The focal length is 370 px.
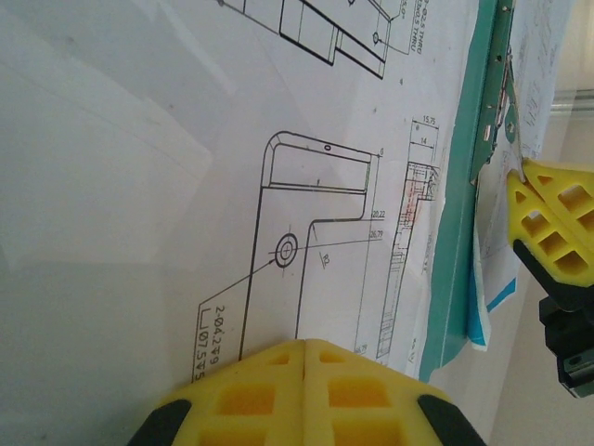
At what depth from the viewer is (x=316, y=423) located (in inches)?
2.23

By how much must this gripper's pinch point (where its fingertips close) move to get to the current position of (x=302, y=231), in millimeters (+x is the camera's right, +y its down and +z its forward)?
(0, -32, 3)

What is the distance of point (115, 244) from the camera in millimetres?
61

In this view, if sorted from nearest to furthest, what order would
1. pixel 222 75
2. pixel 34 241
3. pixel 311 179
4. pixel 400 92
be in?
pixel 34 241
pixel 222 75
pixel 311 179
pixel 400 92

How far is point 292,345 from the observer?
0.086 metres

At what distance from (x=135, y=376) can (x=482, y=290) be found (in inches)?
8.33

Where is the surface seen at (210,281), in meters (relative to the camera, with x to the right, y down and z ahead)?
(-0.019, 0.013, 0.078)

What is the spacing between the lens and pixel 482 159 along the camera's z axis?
0.201 meters

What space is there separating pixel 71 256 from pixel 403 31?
0.380 feet

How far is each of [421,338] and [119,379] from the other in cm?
15.0

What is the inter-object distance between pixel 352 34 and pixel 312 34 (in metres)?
0.017

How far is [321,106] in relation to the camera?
0.311ft

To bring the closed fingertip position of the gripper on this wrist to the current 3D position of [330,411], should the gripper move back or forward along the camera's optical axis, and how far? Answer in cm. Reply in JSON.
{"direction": "back", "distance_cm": 3.3}

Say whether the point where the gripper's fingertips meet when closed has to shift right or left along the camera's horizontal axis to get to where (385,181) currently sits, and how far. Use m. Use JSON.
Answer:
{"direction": "right", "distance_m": 0.029}

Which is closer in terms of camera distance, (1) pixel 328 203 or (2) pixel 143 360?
(2) pixel 143 360

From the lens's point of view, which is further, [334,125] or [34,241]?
[334,125]

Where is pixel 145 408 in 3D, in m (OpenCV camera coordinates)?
(-0.030, 0.037, 0.071)

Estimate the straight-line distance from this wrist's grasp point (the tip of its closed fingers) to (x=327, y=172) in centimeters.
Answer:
5.0

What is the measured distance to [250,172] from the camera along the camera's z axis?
8.1 centimetres

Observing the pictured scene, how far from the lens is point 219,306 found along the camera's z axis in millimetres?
81

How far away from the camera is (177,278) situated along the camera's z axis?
2.85 inches

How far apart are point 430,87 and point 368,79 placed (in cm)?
4.6

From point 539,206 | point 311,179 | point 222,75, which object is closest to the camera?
point 222,75

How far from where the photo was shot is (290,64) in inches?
3.33

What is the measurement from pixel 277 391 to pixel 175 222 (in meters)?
0.038

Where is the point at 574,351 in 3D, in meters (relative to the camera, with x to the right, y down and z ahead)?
(0.141, 0.066, 0.184)

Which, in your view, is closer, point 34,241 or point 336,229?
point 34,241
